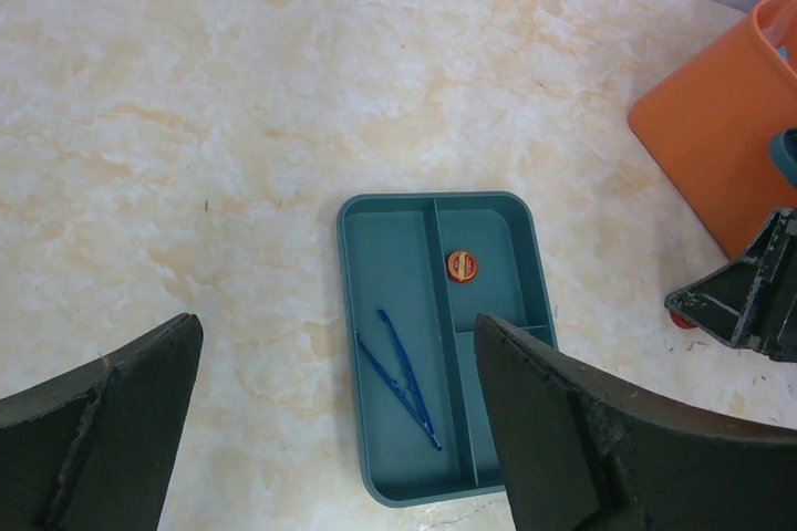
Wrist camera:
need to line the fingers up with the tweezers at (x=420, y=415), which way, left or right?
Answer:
With the gripper as reference, the tweezers at (x=420, y=415) sits to the right.
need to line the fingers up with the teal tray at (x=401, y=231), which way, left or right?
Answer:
With the gripper as reference, the teal tray at (x=401, y=231) sits to the right.
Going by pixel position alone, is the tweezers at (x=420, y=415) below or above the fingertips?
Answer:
In the photo, the tweezers at (x=420, y=415) is below the fingertips.
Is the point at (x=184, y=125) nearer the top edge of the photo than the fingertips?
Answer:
Yes.
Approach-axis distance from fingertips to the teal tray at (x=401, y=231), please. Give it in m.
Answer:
The remaining forward travel before the fingers are even with the teal tray at (x=401, y=231) is 0.185 meters.
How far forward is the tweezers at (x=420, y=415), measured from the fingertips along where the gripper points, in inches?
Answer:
Along the tool axis, the tweezers at (x=420, y=415) sits beyond the tool tip by 2.3 inches.
